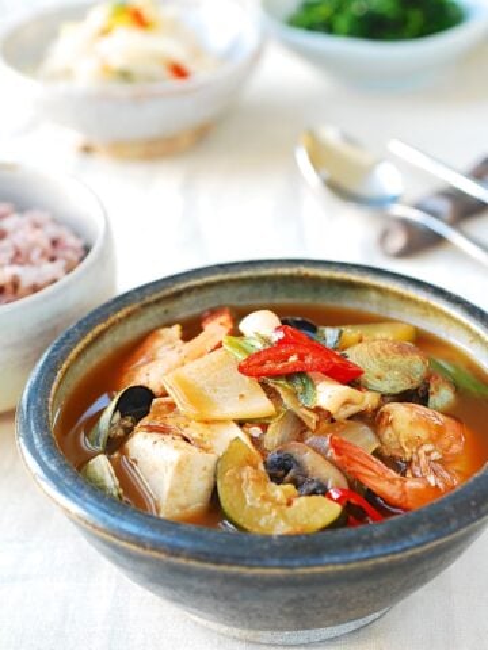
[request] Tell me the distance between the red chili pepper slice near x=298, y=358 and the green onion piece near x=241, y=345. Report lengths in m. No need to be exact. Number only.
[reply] 0.03
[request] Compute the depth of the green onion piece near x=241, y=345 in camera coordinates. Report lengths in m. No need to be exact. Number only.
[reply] 0.59
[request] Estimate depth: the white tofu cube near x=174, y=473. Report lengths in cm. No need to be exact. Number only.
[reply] 53
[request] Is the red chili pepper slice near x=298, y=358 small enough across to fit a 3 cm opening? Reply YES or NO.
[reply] YES.
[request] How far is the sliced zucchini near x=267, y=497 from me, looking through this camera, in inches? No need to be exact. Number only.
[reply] 21
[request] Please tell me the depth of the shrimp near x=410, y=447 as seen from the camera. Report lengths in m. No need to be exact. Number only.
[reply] 0.55
